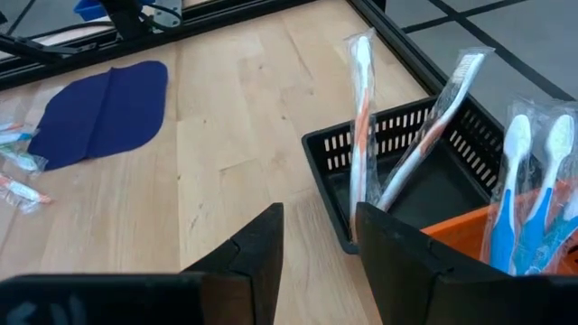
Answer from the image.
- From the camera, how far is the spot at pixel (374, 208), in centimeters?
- 9.9 cm
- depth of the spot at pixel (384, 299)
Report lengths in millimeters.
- 82 mm
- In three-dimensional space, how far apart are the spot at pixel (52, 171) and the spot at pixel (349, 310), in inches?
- 14.9 in
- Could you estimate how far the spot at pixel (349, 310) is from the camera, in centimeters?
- 22.0 cm
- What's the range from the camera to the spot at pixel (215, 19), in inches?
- 19.6 in
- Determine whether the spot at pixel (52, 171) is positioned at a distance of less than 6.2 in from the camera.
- no
